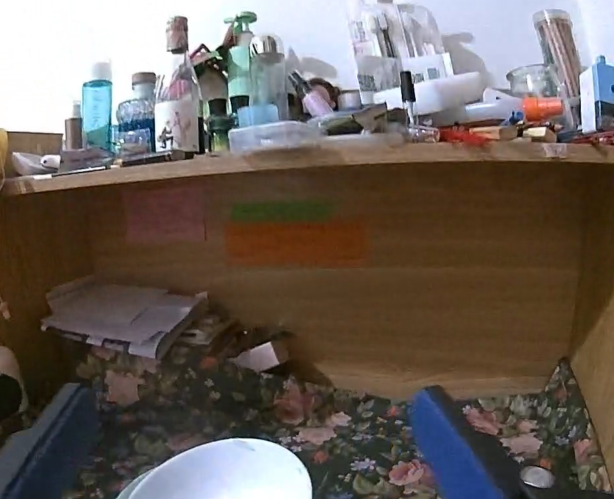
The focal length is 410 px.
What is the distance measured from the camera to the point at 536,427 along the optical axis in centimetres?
46.6

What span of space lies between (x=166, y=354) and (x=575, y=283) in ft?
1.876

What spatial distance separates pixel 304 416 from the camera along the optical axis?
1.740 ft

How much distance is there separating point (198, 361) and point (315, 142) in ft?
1.035

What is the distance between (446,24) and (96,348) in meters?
0.655

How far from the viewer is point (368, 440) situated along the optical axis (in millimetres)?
472

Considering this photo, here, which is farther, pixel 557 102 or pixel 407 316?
pixel 407 316

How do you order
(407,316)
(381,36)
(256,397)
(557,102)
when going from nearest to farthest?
(557,102) → (381,36) → (256,397) → (407,316)

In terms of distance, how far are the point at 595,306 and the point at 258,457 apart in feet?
1.456

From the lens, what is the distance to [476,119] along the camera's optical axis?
0.348 m

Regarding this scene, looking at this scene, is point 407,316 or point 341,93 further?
point 407,316

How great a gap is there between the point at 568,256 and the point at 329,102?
1.254 ft

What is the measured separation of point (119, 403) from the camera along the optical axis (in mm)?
490

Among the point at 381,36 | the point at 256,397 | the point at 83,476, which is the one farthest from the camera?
the point at 256,397

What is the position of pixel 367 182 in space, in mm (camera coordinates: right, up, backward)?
(81, 89, -541)

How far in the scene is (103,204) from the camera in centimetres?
63.2

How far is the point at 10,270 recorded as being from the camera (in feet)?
1.536

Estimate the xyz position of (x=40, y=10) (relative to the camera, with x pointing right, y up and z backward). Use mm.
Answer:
(-522, 515, -613)

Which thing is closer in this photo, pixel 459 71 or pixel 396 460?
pixel 396 460

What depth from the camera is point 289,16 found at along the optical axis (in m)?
0.534

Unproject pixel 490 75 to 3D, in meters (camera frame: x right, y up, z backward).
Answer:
(0.258, 0.239, -0.493)

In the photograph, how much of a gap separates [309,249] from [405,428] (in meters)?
0.281

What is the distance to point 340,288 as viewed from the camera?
0.573 m
